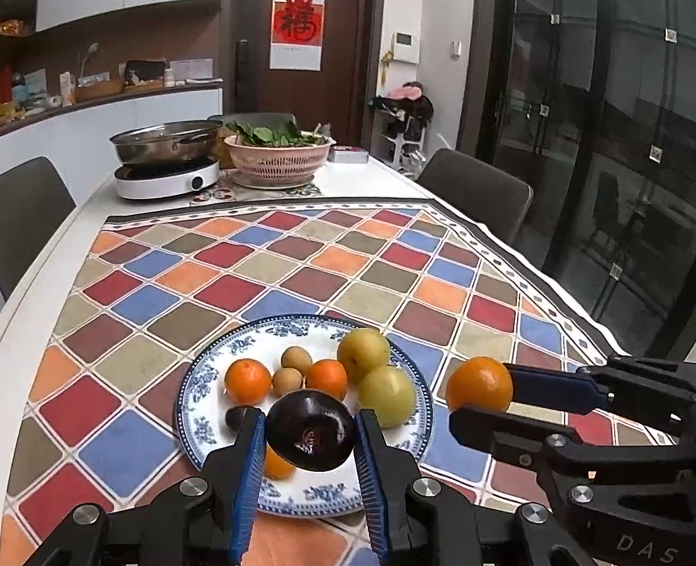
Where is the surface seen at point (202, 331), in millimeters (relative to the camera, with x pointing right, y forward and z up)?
(-156, 366, -50)

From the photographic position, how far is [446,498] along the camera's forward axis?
69mm

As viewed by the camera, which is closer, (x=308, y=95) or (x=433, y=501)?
(x=433, y=501)

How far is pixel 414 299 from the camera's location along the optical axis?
0.466m

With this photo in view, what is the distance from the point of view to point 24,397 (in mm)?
241

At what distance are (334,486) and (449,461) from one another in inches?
3.97

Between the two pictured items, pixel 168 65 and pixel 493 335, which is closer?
pixel 493 335

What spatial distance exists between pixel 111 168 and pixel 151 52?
728 mm

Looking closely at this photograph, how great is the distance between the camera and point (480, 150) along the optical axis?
6.157 ft

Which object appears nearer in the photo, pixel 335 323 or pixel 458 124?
pixel 335 323

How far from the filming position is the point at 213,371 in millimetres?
306

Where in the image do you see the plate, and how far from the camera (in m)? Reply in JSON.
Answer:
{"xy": [195, 428], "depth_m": 0.249}

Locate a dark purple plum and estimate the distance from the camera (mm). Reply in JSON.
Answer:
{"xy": [310, 431], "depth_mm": 104}

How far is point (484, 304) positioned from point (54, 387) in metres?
0.530

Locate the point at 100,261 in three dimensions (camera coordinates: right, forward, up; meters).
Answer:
(-0.378, 0.470, 0.044)

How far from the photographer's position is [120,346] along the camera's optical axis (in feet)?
1.074

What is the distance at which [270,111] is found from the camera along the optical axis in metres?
2.162

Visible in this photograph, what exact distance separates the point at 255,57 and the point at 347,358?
89.85 inches

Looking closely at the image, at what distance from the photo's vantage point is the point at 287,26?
6.208 feet
